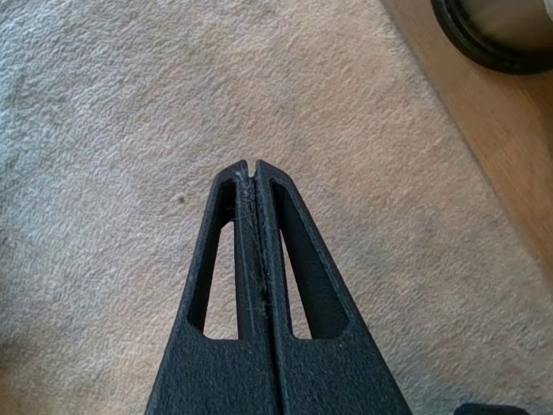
depth of the point at (133, 36): 61.6 centimetres.
the point at (328, 196) depth estimate: 65.6 centimetres.
the point at (397, 359) depth value: 67.2 centimetres.
